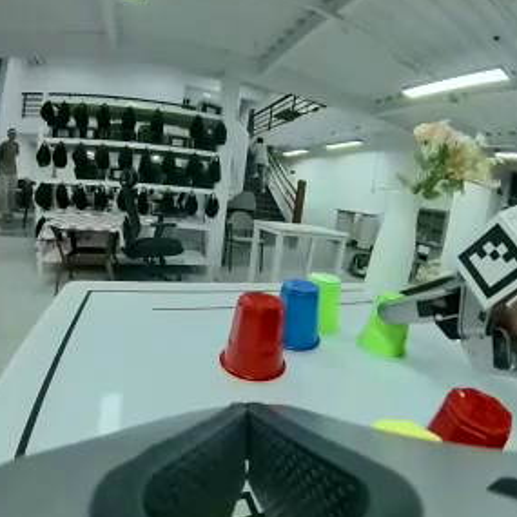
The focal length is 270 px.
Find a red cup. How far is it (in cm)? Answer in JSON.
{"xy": [253, 354], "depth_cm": 26.4}
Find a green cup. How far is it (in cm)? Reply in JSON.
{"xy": [381, 340], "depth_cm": 33.6}
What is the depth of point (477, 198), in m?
3.70
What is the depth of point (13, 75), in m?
2.75
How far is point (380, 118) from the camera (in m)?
3.85
